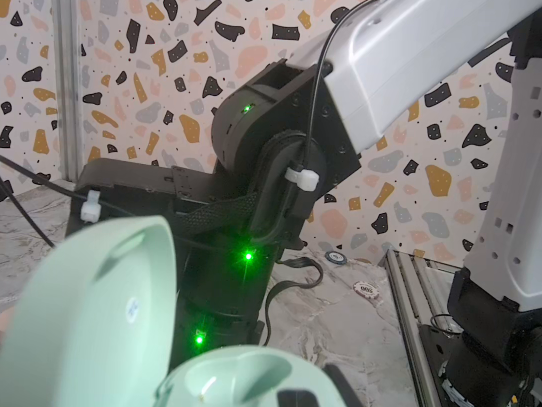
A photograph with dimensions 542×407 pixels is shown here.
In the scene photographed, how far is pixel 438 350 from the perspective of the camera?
45.7cm

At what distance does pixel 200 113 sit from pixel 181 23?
0.538 feet

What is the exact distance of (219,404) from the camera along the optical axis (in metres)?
0.067

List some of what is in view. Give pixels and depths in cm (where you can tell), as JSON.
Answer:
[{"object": "lid", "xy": [86, 339]}, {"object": "mint charging case", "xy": [241, 406], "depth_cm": 6.6}]

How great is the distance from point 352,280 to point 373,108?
44.5 centimetres

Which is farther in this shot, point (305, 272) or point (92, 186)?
point (305, 272)

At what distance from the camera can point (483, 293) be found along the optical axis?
0.350m

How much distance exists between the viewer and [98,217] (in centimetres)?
16.3

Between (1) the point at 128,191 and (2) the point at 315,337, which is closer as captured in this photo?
(1) the point at 128,191

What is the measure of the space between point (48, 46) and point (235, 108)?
665 mm

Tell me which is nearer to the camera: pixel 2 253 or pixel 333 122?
pixel 333 122

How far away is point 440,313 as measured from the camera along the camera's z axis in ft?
1.785

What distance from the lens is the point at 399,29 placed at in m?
0.177

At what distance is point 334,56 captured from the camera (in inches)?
6.85

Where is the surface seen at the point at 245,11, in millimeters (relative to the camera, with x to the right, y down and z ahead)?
(-50, -335, 620)

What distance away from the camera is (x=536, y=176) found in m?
0.290

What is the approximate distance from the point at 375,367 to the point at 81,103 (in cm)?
74.5

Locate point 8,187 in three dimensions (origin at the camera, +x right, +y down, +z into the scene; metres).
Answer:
(-0.484, -0.027, 0.581)
